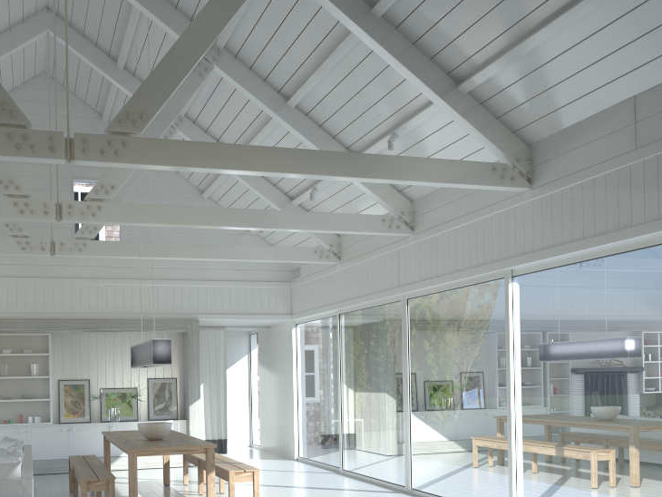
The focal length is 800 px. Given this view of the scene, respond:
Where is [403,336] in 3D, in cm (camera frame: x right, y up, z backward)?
(88, -108, -975)

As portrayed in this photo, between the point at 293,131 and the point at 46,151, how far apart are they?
12.4 ft

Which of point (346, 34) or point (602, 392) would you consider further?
point (346, 34)

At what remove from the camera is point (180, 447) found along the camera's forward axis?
25.5 feet

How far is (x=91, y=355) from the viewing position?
12765 mm

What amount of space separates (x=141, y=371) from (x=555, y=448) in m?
7.92

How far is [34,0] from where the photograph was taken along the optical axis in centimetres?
1042

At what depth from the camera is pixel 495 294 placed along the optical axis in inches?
313

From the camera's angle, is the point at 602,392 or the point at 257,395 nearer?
the point at 602,392

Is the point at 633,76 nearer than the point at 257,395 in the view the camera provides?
Yes

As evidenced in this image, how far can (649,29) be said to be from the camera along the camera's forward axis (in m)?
5.77

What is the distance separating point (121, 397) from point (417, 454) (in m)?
5.71

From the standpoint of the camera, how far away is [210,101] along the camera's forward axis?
1046cm

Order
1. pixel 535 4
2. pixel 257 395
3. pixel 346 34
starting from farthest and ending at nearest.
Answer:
pixel 257 395 → pixel 346 34 → pixel 535 4

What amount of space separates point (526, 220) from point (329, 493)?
13.6ft

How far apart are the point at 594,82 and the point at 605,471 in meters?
3.02

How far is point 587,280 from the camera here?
6767 millimetres

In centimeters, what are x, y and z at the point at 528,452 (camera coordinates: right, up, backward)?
(183, -188, -733)

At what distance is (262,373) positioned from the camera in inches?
605

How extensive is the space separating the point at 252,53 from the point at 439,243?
9.38ft

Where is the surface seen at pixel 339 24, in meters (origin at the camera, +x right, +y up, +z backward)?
(0.07, 1.99, -7.64)

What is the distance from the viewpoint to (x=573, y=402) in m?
6.80

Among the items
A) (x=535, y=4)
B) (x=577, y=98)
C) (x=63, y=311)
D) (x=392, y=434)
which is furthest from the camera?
(x=63, y=311)
